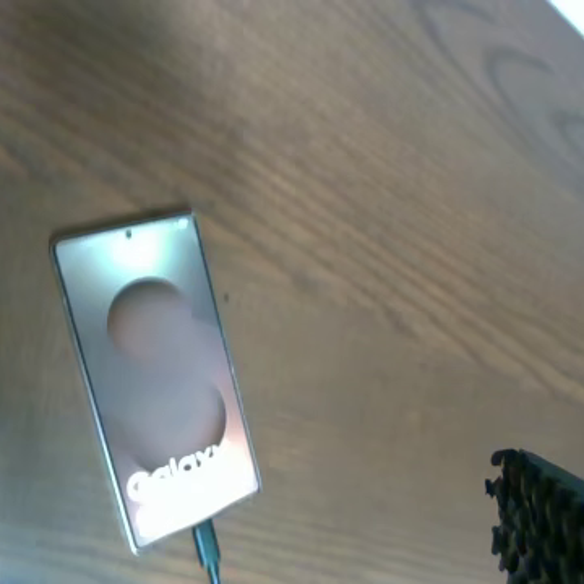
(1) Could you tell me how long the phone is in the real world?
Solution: Looks like 6.3 inches.
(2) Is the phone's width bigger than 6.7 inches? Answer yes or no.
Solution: No
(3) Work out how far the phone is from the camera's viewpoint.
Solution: About 10.7 inches from the camera.
